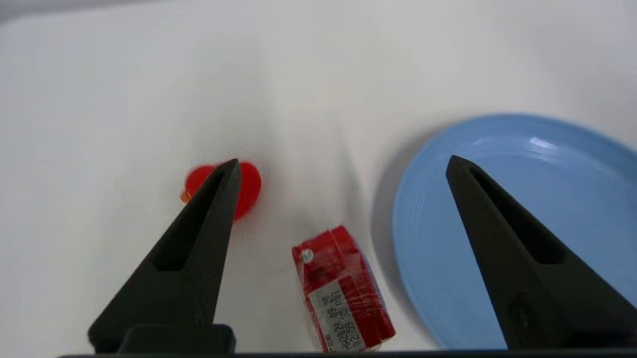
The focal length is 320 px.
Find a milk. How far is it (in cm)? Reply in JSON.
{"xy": [343, 291], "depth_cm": 12.6}
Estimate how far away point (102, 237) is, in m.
0.23
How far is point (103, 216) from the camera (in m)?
0.24
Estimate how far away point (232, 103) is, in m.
0.30
